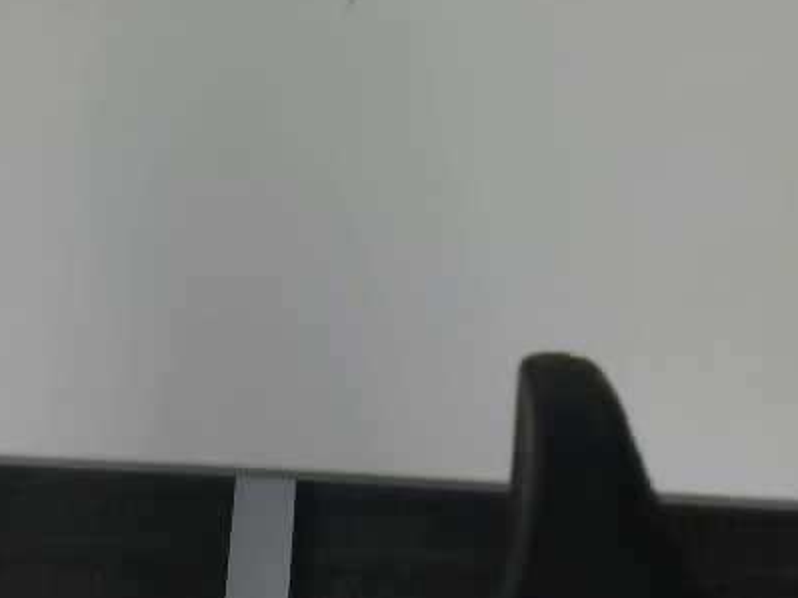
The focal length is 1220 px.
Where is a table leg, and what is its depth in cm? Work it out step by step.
Pixel: (259, 557)
Endpoints: (229, 551), (291, 554)
Size in pixels = √((291 − 229)² + (554 − 551)²) = 62 px
Physical size ≈ 6.5 cm
Distance from the camera = focal length × physical size ÷ size in pixels = 1220 × 6.5 ÷ 62 = 127.9 cm
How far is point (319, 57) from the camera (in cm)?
54.8
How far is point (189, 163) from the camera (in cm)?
52.9
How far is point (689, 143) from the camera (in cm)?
51.8
